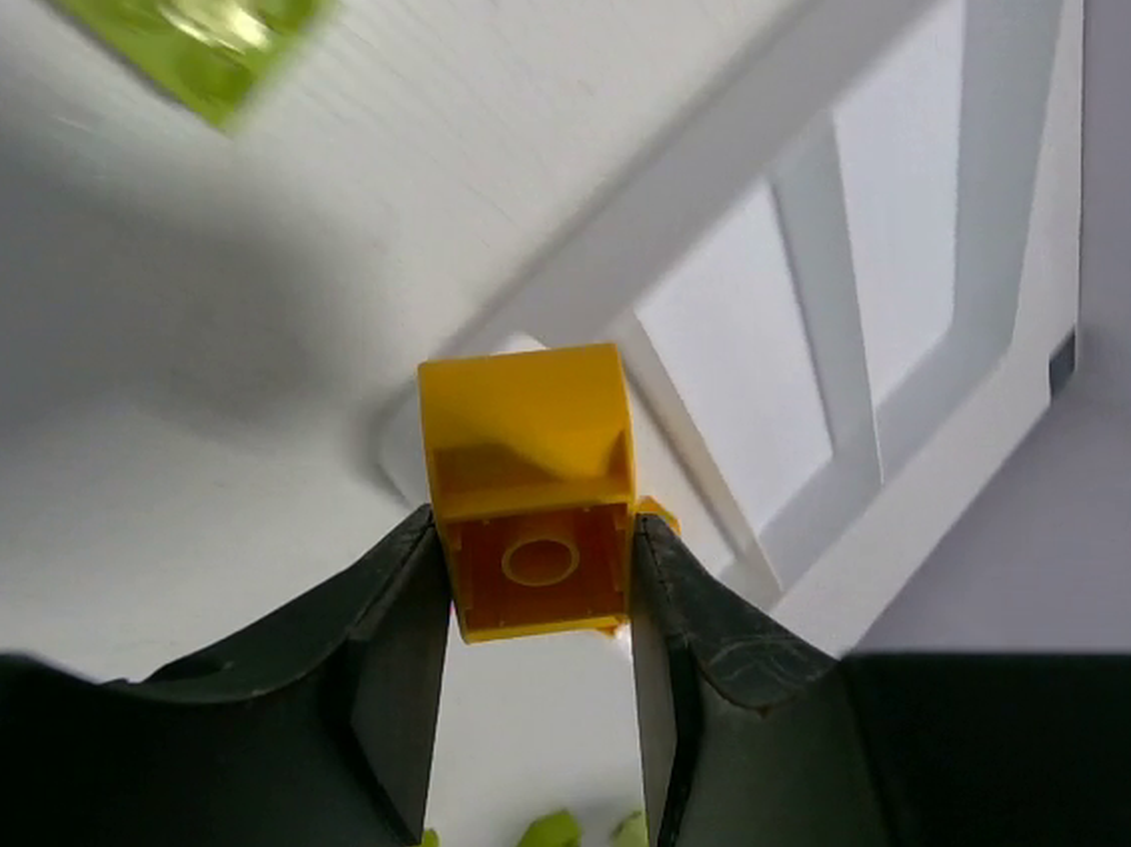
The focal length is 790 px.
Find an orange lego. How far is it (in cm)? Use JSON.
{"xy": [530, 440], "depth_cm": 12.2}
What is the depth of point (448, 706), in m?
0.333
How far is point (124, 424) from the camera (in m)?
0.173
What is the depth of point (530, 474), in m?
0.125
